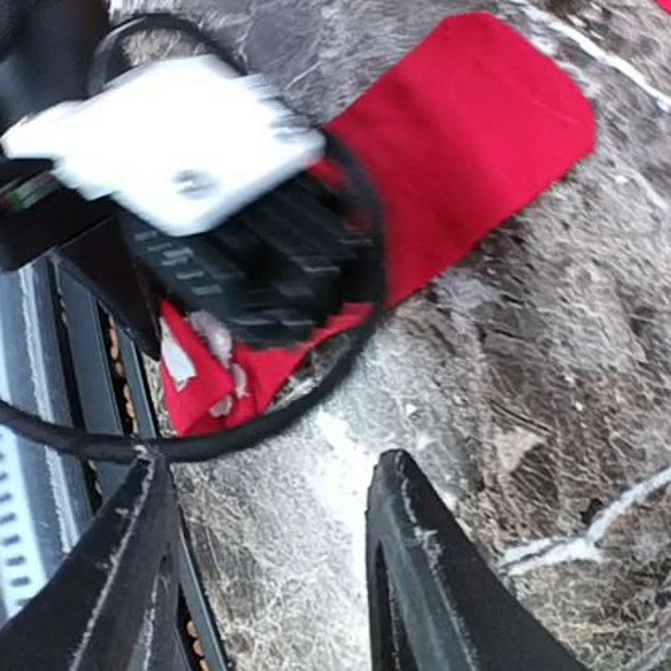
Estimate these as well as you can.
Which side of centre, left or right, is the only one the red sock seen at x=473, y=123 is absent from?
[A] left [B] right
-> A
Rotate the picture 90 degrees clockwise: which edge, top or bottom, is the red sock seen at x=473, y=123 now closer to?
[A] bottom [B] top
-> A
